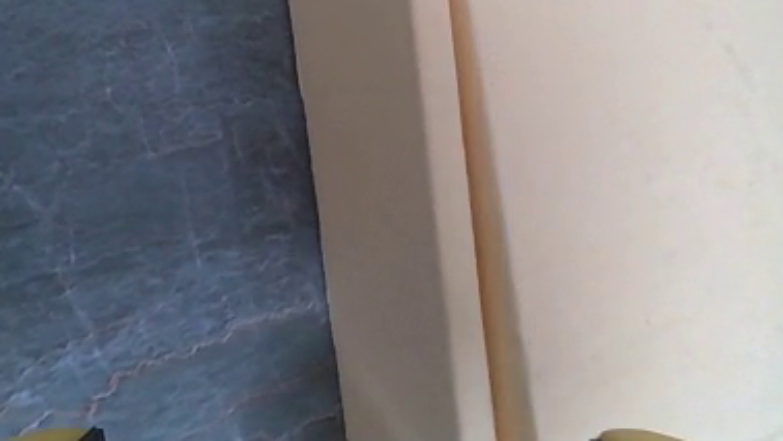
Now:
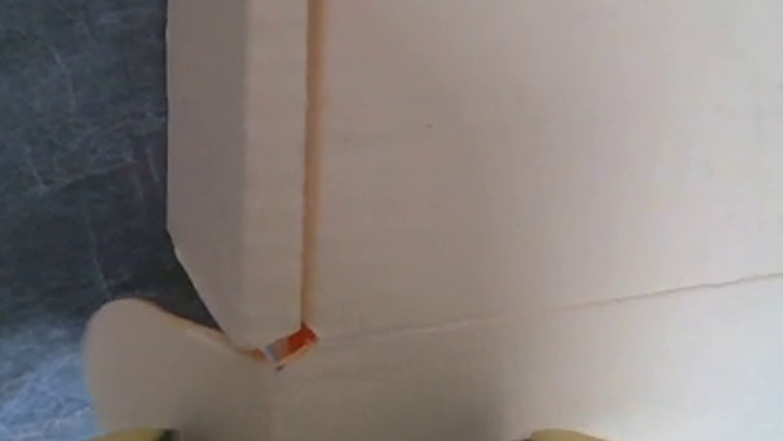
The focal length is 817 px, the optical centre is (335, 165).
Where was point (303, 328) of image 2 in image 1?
moved
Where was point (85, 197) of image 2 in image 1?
[184, 165]
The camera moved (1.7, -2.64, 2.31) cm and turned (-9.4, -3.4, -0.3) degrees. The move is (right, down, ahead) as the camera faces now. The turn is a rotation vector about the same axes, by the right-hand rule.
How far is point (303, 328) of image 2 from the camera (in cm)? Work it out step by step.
In image 1: it moved, so can't triangulate
Depth ≈ 8.5 cm
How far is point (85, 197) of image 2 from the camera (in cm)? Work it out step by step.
In image 1: (184, 165)
Lens distortion: small
With the camera's turn undone = (184, 165) rotated by (9.4, 3.4, 0.3) degrees = (232, 30)
Parallax in y = 30 − 197 = -167 px
Pixels from centre = 30 − 165 = -135 px
Depth = (focal length × move down − pixels from centre × move ahead) ÷ parallax = (817 × (-2.64) − (-135) × 2.31) ÷ (-167) = (-2156.88 − (-311.85)) ÷ (-167) = -1845.03 ÷ (-167) = 11.0 cm
